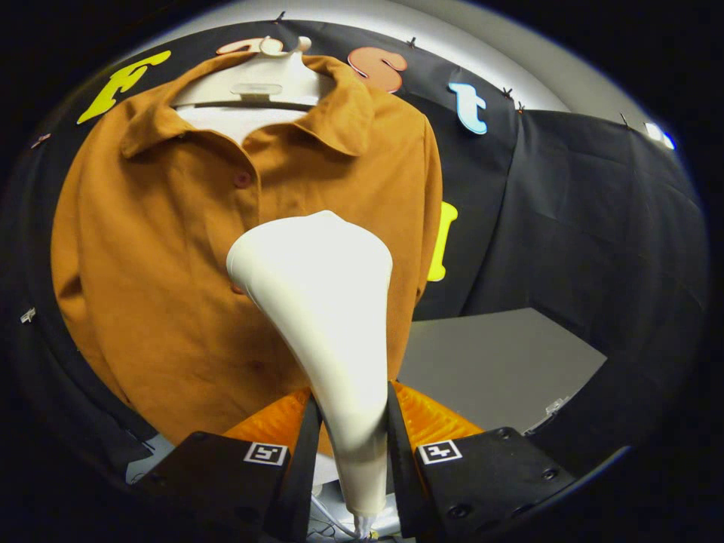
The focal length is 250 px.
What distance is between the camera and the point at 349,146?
18.4 centimetres

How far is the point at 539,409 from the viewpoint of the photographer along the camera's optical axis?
24.3cm

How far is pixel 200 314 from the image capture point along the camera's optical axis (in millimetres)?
183

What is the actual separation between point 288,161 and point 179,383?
10.70 inches

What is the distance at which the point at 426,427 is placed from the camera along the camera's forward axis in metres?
0.081

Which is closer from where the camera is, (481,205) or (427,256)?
(427,256)

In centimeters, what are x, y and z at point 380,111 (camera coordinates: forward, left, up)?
(20.2, -2.1, 18.9)

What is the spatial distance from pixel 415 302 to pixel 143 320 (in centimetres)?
28.7

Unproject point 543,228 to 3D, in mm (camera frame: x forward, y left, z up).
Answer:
(864, -804, 230)

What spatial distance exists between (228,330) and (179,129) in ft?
0.691

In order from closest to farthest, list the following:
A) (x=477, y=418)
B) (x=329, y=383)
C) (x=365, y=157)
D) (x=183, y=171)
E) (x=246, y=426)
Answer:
(x=246, y=426), (x=329, y=383), (x=183, y=171), (x=365, y=157), (x=477, y=418)

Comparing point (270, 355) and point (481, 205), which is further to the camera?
point (481, 205)

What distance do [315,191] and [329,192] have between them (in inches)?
0.50

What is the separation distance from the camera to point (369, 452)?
0.309 ft

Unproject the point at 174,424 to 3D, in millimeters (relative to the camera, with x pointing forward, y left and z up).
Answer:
(174, 229, -212)

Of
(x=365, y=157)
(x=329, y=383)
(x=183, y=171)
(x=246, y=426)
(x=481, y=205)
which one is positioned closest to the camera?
(x=246, y=426)

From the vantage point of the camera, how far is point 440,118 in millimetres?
665

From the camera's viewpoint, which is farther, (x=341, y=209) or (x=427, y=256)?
(x=427, y=256)

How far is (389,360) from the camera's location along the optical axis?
10.32 inches

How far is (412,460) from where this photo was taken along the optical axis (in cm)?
5.9

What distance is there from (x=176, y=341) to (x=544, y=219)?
49.02 inches

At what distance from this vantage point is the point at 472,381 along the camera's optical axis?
0.311 m

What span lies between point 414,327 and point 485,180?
2.572 feet
